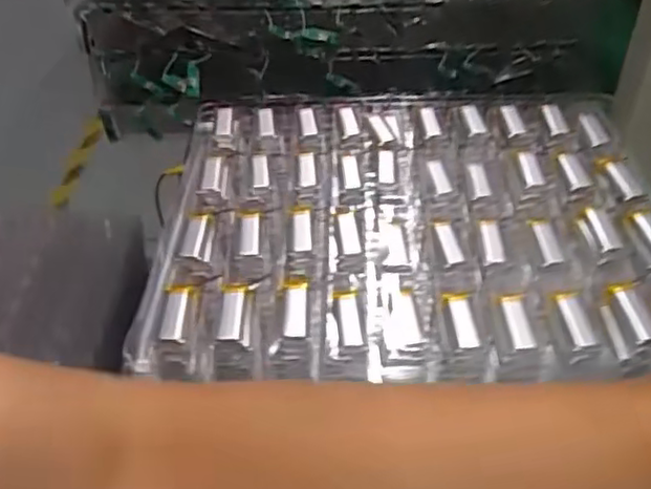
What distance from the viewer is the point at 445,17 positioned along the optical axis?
563 millimetres

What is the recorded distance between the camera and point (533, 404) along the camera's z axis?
25.2cm

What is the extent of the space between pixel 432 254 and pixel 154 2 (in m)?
0.336

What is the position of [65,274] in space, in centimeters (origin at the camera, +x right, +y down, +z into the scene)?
(-30.1, 3.4, 80.3)

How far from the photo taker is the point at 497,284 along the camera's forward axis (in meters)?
0.403

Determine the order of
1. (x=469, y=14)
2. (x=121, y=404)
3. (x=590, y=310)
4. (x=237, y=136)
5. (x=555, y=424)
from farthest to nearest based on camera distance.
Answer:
(x=469, y=14) > (x=237, y=136) > (x=590, y=310) > (x=121, y=404) > (x=555, y=424)

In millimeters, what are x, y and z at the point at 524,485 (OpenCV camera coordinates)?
(70, 85, 248)

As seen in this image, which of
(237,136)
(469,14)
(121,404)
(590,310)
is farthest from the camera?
(469,14)

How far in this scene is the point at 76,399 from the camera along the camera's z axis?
0.895ft

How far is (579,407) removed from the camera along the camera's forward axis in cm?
24.5

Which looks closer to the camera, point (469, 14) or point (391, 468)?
point (391, 468)

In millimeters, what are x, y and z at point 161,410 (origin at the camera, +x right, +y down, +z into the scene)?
(-65, 65, 277)

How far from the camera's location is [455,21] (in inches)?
22.23

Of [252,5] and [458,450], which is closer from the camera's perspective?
[458,450]

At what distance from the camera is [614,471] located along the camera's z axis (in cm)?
23.7

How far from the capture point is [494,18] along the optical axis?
56.2cm

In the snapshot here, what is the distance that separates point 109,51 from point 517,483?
503 millimetres

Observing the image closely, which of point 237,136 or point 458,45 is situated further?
point 458,45

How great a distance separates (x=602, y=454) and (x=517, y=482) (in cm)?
3.1

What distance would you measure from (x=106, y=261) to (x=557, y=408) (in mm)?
640

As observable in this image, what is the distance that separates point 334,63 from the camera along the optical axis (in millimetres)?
598

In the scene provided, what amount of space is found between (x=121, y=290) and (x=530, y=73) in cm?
51.2

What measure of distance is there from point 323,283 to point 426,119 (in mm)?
175
